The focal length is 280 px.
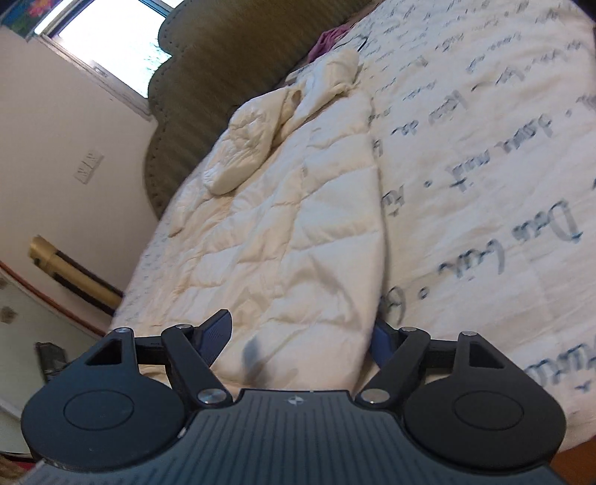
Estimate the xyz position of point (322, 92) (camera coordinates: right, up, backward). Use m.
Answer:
(0.035, 0.207, -0.320)

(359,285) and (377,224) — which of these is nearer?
(359,285)

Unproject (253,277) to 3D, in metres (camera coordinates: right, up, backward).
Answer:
(-0.033, -0.020, -0.217)

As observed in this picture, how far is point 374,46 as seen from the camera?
0.408 meters

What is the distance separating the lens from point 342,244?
161 mm

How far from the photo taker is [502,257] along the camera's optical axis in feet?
0.328

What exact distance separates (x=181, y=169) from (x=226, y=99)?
42.8cm

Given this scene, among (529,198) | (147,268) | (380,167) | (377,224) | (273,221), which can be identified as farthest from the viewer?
(147,268)

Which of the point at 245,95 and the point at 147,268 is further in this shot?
the point at 245,95

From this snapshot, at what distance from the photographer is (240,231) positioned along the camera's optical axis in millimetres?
313

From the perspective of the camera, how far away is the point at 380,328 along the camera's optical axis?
0.107 m

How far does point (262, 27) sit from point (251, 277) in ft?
5.325

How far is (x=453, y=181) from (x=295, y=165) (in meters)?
0.180

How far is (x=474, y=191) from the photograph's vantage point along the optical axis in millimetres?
128

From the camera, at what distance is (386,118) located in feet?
0.765

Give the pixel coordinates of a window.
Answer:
[112, 41]

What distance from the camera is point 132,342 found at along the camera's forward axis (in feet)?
0.242

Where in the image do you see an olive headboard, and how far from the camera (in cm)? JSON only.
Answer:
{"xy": [224, 56], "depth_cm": 116.7}

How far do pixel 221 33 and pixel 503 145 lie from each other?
157.7 centimetres
